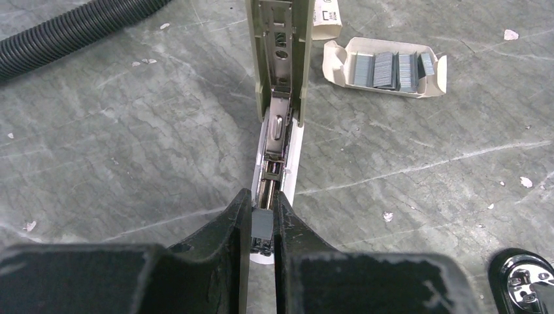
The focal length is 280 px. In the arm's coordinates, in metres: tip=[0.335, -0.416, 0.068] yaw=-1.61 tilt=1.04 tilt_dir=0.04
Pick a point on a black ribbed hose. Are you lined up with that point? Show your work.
Black ribbed hose: at (33, 48)
Where the gripper would land if lowered vertically: (277, 194)
Offset right in the picture ≈ -0.182 m
Offset up in the picture ≈ 0.106 m
Picture right, in the arm's axes = (cos(yaw), sin(yaw)) = (cos(-1.61), sin(-1.61)) = (-0.039, -0.999)
Picture up, in the arm's axes = (-sin(yaw), cos(yaw)) = (0.999, -0.039)
Move = offset right × picture right + offset up × picture up = -0.182 × (-0.039, -0.999) + 0.106 × (0.999, -0.039) = (0.113, 0.178) m
New position = tip + move = (0.335, -0.416) + (0.113, 0.178) = (0.448, -0.238) m
Distance to move = √(0.113² + 0.178²) = 0.211 m
Lined up (within 0.02 m)? 0.211 ≥ 0.02, so no
